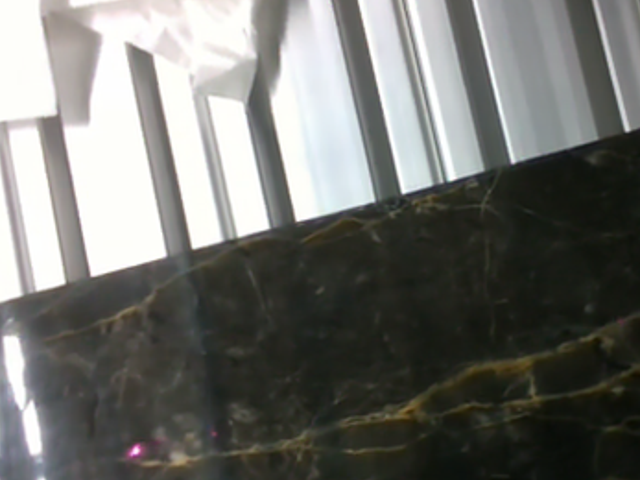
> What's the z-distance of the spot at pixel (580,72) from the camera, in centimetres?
27.7 centimetres
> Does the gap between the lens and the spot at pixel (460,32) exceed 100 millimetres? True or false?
True
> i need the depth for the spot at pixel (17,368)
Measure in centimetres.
32.3 centimetres
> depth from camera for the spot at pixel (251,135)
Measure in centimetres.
30.8 centimetres
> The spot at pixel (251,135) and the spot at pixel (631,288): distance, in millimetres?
144 millimetres
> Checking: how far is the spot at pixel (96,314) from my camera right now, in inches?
12.4 inches
